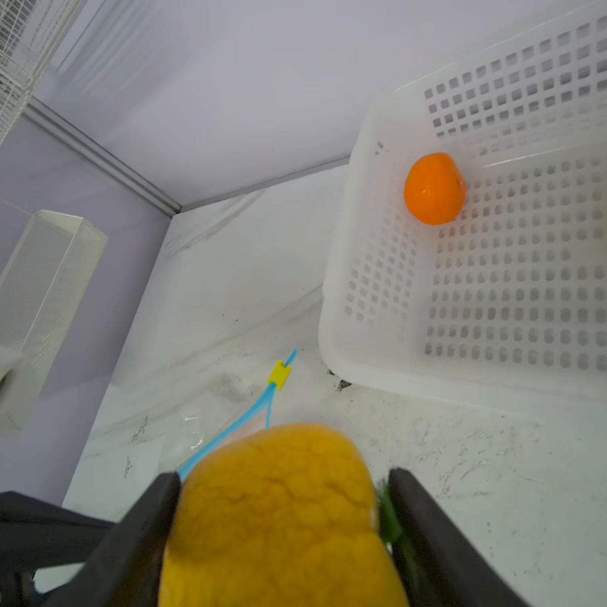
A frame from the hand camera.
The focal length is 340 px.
Operator: To get to the yellow fruit seen at x=275, y=523, must the white basket seen at x=508, y=310 move right or left in the picture? Format: JSON
Robot: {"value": "left"}
Operator: The yellow fruit seen at x=275, y=523 is the target. Which way does the orange ball have to move in the image to reach it, right or left? Format: JSON
Robot: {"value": "left"}
Operator: To bring the yellow fruit seen at x=275, y=523 over to the white basket seen at x=508, y=310, does the robot need to move it down or up in the image? Format: JSON
Robot: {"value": "up"}
Operator: The white basket seen at x=508, y=310 is the target. Does the yellow fruit seen at x=275, y=523 need to go farther from the camera or closer to it to reach it? Answer with one word. Format: JSON
Robot: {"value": "farther"}
Operator: In the image, is the white basket seen at x=508, y=310 up or down from the orange ball? Format: JSON
Robot: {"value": "down"}
Operator: is the yellow fruit seen at x=275, y=523 farther from the camera than the orange ball or closer? one word please
Format: JSON
Robot: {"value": "closer"}
